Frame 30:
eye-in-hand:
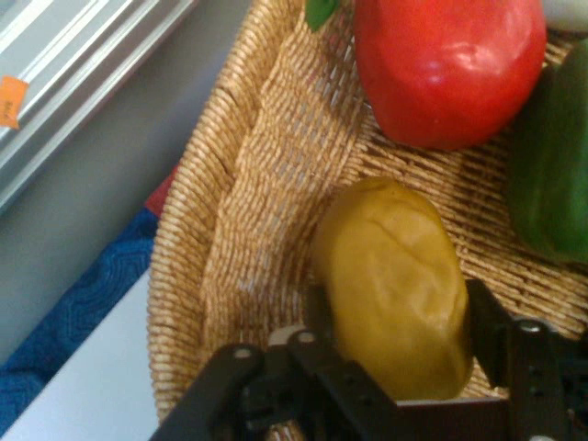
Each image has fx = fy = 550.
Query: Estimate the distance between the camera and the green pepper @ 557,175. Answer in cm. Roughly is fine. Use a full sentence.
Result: The green pepper @ 557,175 lies at roughly 19 cm from the camera.
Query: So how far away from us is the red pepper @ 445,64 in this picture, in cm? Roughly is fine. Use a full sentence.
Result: The picture puts the red pepper @ 445,64 at a depth of 19 cm.
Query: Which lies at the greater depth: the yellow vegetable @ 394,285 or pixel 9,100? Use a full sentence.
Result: Measured from the camera, the farther of the yellow vegetable @ 394,285 and pixel 9,100 is pixel 9,100.
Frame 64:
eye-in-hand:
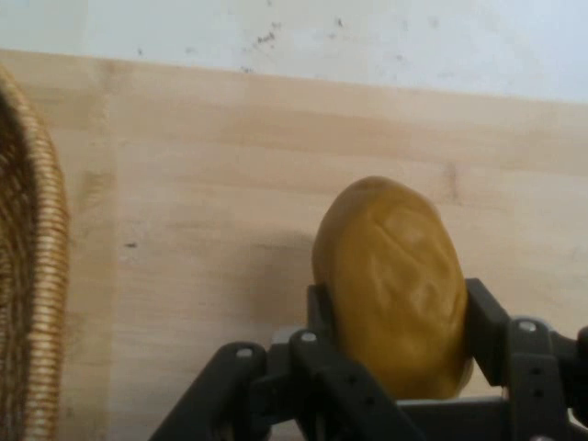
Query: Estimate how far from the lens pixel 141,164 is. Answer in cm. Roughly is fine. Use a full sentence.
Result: In this image, the depth of pixel 141,164 is roughly 28 cm.
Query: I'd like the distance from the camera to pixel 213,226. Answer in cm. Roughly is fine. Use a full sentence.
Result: The distance between the camera and pixel 213,226 comes out to 28 cm.
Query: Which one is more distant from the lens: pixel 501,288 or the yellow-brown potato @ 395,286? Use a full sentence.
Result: Between pixel 501,288 and the yellow-brown potato @ 395,286, the one lying at greater depth is pixel 501,288.
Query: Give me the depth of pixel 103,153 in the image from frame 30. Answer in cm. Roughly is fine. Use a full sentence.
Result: Pixel 103,153 in the image from frame 30 is at a depth of 48 cm.
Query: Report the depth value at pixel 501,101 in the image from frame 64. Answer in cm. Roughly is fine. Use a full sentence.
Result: The distance between the lens and pixel 501,101 in the image from frame 64 is 31 cm.
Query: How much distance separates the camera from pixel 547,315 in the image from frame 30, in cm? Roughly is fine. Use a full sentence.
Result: Relative to the camera, pixel 547,315 in the image from frame 30 sits at a depth of 23 cm.
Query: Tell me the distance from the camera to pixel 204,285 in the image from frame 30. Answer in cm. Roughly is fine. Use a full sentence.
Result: The z-distance from the camera to pixel 204,285 in the image from frame 30 is 19 cm.
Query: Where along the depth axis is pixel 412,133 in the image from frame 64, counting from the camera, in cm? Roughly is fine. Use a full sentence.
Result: Pixel 412,133 in the image from frame 64 lies at roughly 30 cm from the camera.
